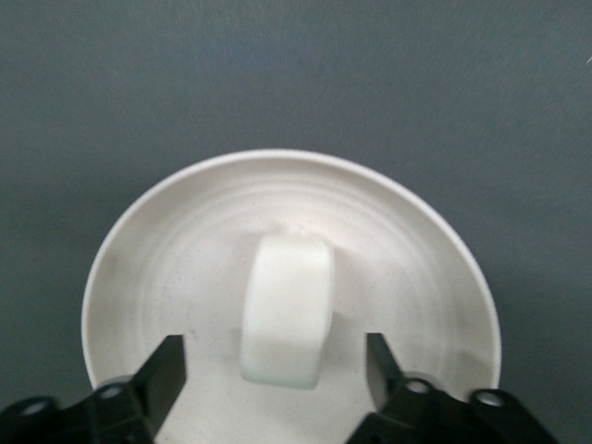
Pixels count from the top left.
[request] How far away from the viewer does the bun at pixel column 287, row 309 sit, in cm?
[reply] 15.6 centimetres
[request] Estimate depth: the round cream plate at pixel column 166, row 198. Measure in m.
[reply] 0.165 metres
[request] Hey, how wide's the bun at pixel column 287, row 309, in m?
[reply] 0.039 metres
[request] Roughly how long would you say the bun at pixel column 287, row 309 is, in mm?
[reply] 70 millimetres
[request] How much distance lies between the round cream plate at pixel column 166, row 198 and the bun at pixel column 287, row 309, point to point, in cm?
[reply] 7.5 centimetres
